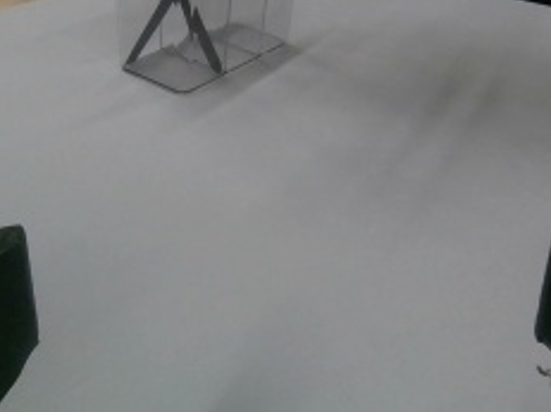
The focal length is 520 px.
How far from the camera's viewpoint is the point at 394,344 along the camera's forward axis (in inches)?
7.73

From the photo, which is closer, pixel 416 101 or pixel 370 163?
pixel 370 163

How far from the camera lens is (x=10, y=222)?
21.9cm

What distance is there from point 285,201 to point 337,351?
0.286 feet

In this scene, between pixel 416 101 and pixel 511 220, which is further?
pixel 416 101

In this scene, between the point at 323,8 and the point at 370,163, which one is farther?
the point at 323,8

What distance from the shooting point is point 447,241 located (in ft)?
0.811

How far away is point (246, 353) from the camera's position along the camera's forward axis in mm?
184

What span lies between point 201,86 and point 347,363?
0.215 meters

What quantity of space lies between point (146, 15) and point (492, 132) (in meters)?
0.226

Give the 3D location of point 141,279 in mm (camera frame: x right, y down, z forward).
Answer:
(-54, 30, 204)

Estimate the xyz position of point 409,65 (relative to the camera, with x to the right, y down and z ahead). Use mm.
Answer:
(101, -107, 403)

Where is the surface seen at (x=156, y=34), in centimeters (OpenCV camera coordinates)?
(-7.3, -10.5, 31.3)

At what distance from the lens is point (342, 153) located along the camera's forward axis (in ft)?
0.971

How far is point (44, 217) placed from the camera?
224mm

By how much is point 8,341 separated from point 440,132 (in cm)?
29.6

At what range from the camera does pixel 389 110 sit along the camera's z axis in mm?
341

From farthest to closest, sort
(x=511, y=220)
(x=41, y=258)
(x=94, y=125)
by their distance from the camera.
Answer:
(x=94, y=125) > (x=511, y=220) > (x=41, y=258)

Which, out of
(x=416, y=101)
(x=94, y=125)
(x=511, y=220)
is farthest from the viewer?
(x=416, y=101)

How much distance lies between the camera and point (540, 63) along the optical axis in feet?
1.421

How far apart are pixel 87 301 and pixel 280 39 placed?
10.70 inches

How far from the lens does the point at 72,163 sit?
25.8 centimetres

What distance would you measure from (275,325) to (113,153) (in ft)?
0.442
